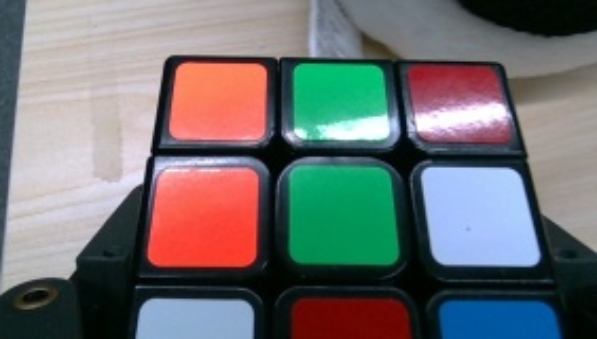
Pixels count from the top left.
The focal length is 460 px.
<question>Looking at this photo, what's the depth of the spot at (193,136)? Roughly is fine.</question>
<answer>around 0.07 metres</answer>
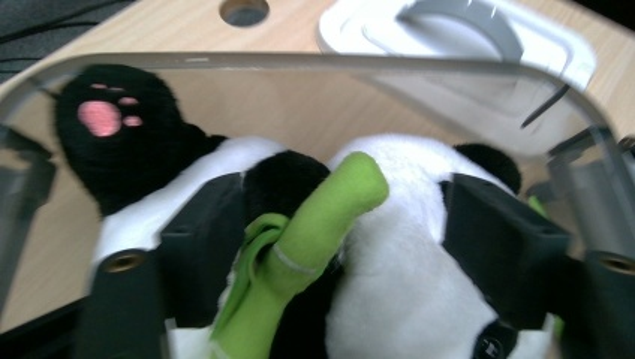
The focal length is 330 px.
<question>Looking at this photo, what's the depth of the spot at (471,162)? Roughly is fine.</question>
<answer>around 0.15 metres</answer>
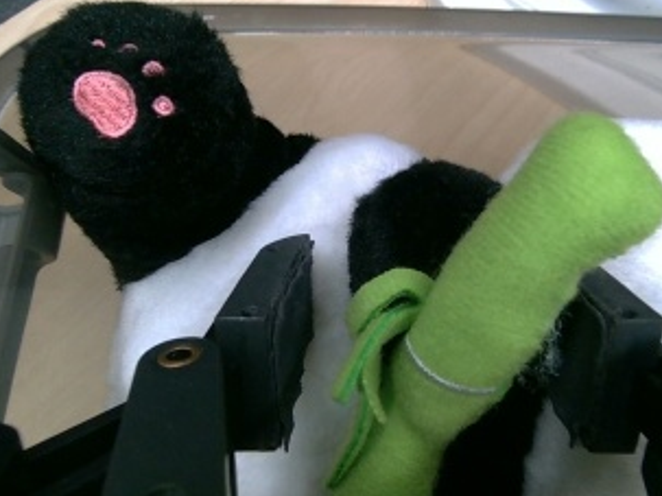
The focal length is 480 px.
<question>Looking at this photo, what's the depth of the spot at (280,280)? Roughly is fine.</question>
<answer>around 0.08 metres</answer>
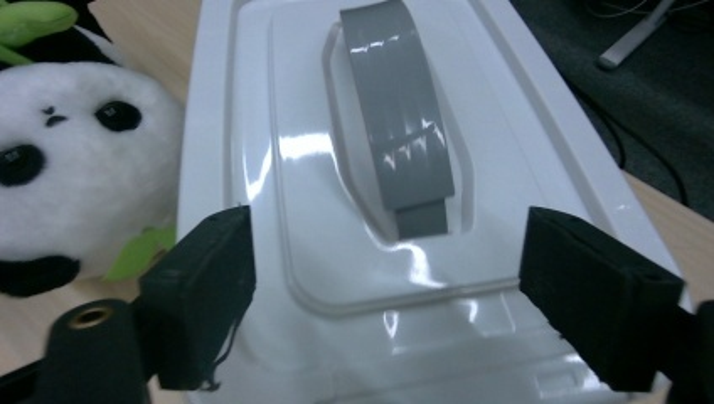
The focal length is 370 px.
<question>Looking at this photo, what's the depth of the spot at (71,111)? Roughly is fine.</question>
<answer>around 0.19 metres</answer>
